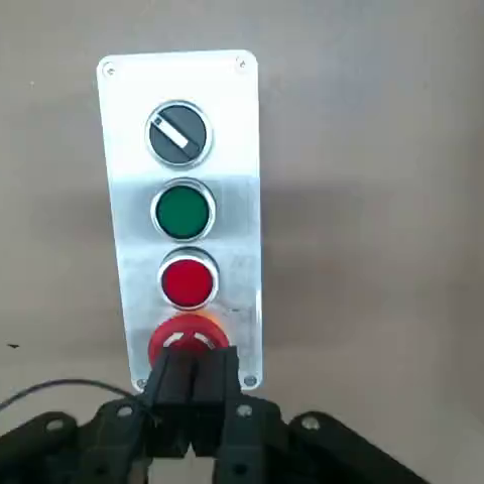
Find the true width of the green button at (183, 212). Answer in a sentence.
To grasp the green button at (183, 212), the gripper must open about 24 mm.

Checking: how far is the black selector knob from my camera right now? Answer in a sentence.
From the viewpoint of this photo, the black selector knob is 162 mm away.

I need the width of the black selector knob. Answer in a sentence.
A gripper closing on the black selector knob needs an opening of about 25 mm.

